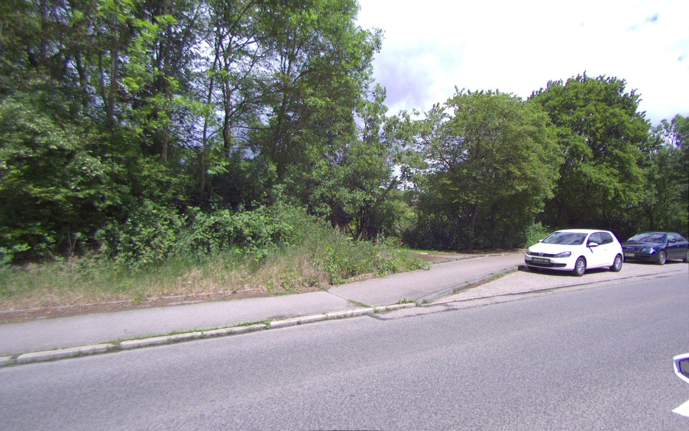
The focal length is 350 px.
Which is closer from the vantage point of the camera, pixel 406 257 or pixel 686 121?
pixel 406 257

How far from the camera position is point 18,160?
22.0 feet

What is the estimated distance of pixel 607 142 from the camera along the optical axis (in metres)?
30.2

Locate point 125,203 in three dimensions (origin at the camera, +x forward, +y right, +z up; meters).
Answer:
(8.24, -5.17, 0.34)

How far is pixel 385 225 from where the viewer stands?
2395cm

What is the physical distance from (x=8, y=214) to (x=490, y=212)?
27.1m

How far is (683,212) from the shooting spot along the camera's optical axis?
40.8 metres

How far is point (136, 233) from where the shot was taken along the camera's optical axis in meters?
7.72

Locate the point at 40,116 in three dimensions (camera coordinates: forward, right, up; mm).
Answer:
(6598, -5729, 1817)

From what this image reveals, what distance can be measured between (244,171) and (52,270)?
18.6ft

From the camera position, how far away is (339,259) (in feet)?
31.4

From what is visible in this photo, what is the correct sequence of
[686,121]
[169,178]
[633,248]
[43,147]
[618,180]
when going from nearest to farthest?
[43,147] → [169,178] → [633,248] → [618,180] → [686,121]

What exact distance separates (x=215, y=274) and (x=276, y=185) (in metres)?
5.03

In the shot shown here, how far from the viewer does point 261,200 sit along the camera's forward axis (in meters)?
10.9

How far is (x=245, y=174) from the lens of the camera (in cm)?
1141

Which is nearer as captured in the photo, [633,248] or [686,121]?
[633,248]

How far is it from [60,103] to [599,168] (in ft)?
114

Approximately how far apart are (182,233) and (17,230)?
2961mm

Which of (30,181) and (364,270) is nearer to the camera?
(30,181)

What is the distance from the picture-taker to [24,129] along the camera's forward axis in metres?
6.47

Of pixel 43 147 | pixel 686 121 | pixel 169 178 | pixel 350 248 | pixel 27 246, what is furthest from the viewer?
pixel 686 121

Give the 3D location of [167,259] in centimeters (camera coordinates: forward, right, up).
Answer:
(785, -399, -88)

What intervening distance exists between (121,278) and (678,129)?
156 ft
